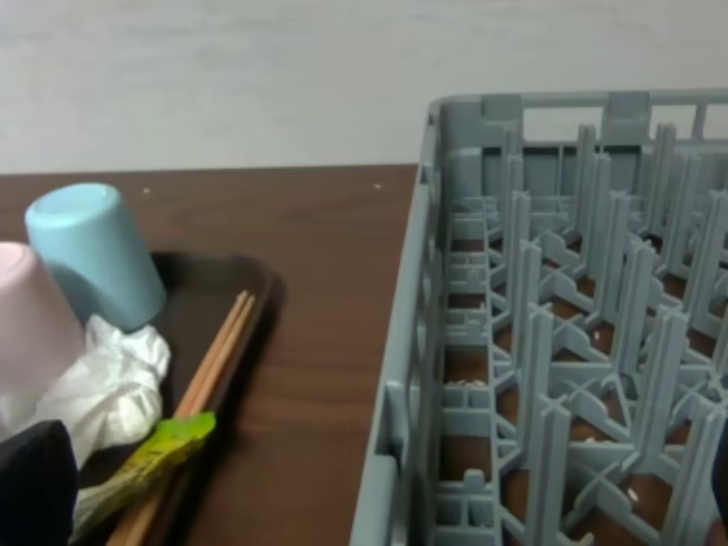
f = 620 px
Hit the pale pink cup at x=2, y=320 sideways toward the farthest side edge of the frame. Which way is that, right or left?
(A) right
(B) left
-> A
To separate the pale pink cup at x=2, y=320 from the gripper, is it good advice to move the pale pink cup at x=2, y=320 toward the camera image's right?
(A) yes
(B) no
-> B
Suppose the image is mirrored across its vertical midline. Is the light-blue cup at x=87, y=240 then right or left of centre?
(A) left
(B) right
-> B
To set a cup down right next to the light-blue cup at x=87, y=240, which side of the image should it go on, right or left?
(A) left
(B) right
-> A
